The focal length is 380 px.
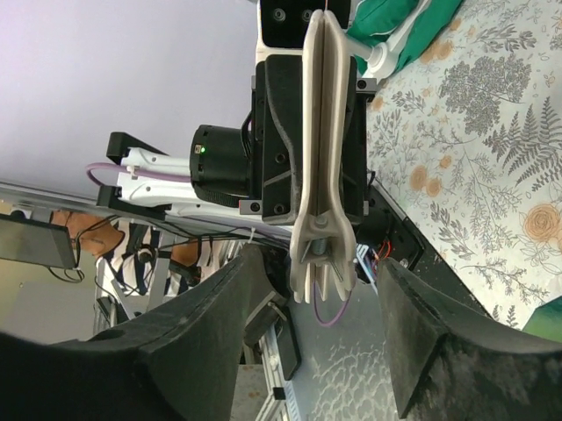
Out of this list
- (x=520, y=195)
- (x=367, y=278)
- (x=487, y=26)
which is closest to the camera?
(x=520, y=195)

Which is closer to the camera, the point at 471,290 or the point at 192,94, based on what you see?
the point at 471,290

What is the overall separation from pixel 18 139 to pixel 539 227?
33.38 inches

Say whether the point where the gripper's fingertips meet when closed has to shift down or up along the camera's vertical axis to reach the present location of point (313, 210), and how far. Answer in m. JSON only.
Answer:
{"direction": "up", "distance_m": 0.020}

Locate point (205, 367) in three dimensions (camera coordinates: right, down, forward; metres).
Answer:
(-0.016, 0.034, 0.084)

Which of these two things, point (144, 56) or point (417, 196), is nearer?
point (417, 196)

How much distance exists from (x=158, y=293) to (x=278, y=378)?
33.5cm

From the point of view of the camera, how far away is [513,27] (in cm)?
45.1

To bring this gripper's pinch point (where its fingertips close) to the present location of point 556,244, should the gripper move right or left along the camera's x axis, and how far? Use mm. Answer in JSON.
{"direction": "right", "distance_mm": 258}

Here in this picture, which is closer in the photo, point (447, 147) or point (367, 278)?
point (447, 147)

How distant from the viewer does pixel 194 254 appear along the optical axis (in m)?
1.499

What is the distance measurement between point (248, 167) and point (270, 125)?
0.085 m

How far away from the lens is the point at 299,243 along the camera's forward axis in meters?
0.132

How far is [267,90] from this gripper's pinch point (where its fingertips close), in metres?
0.116

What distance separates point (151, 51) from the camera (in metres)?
0.692

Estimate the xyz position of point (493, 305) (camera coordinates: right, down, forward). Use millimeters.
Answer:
(236, 106, 398)

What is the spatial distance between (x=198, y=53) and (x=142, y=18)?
100mm

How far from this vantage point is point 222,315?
98 millimetres

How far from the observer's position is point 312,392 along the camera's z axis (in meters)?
0.722

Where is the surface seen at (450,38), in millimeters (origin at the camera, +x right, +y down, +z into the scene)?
(259, -263, 556)

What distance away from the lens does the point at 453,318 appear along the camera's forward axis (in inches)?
3.09

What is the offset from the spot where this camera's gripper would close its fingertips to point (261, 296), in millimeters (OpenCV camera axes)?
(-57, 180, 746)

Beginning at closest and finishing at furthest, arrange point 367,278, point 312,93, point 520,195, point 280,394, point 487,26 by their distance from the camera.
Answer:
point 312,93, point 520,195, point 487,26, point 367,278, point 280,394

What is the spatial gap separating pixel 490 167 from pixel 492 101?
0.090 m

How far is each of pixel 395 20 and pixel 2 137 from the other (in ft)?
2.384

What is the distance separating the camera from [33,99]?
2.316ft

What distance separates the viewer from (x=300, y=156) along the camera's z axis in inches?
6.70
